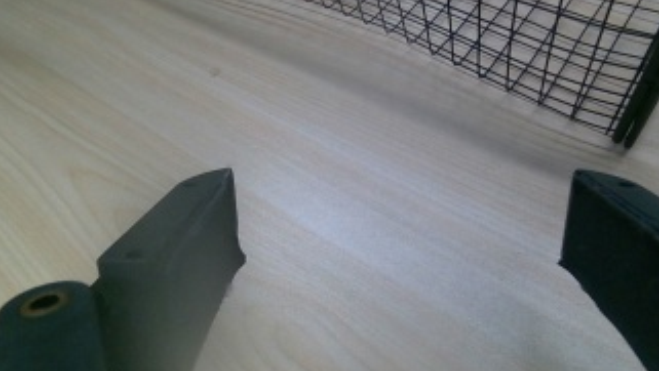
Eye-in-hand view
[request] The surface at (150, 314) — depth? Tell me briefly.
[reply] 6.8 cm or so.
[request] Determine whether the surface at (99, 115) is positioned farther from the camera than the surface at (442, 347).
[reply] yes
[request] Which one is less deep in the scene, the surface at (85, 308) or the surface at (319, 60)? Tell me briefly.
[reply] The surface at (85, 308) sits closer.
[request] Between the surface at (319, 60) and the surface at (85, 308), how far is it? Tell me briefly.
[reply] roughly 16.9 cm
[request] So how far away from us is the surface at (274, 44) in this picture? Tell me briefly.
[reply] Maybe 22.6 cm.
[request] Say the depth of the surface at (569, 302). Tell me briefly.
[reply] The camera is 13.2 cm from the surface at (569, 302).
